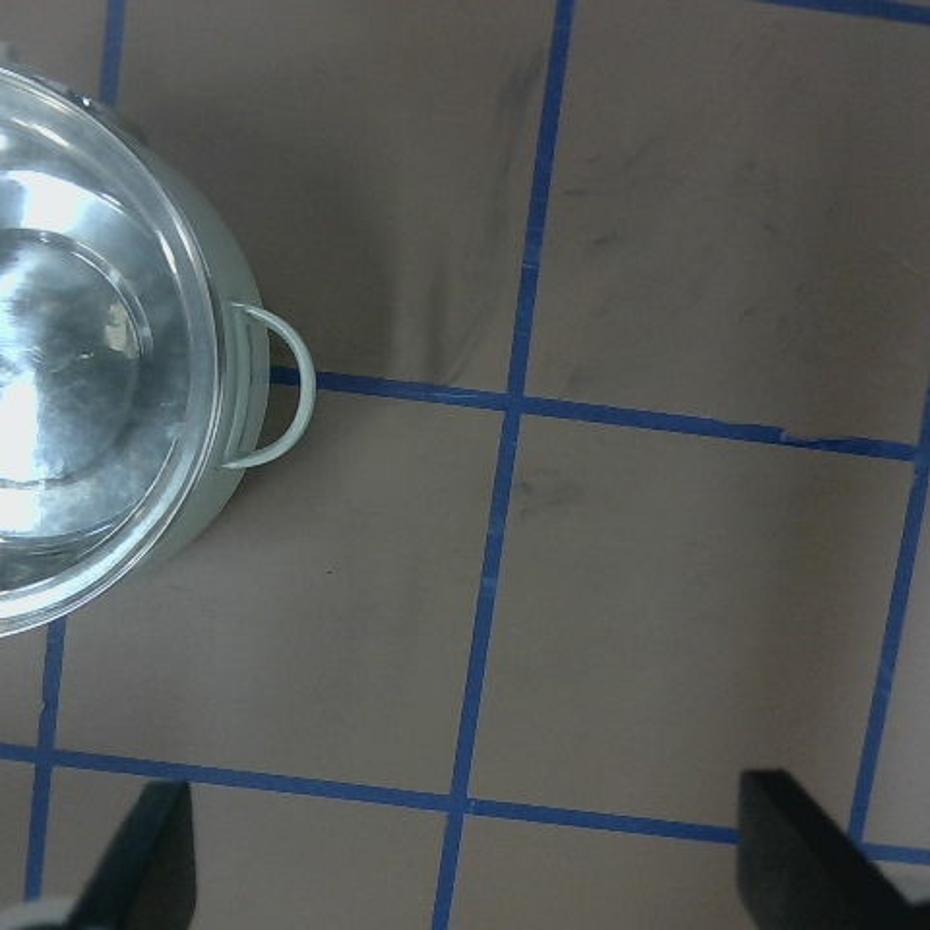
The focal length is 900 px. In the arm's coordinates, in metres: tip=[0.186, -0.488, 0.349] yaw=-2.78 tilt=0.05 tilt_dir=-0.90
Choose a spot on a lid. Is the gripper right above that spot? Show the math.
Lid: pixel (59, 465)
Going straight down, the gripper lands at: (425, 540)
Offset right in the picture ≈ -0.178 m
Offset up in the picture ≈ 0.048 m
Picture right, in the arm's axes = (cos(yaw), sin(yaw)) = (cos(-2.78), sin(-2.78)) = (-0.935, -0.354)
Picture up, in the arm's axes = (-sin(yaw), cos(yaw)) = (0.354, -0.935)
Move = offset right × picture right + offset up × picture up = -0.178 × (-0.935, -0.354) + 0.048 × (0.354, -0.935) = (0.183, 0.018) m
New position = tip + move = (0.186, -0.488) + (0.183, 0.018) = (0.369, -0.470) m
Distance to move = √(0.183² + 0.018²) = 0.184 m
Lined up (within 0.02 m)? 0.184 ≥ 0.02, so no
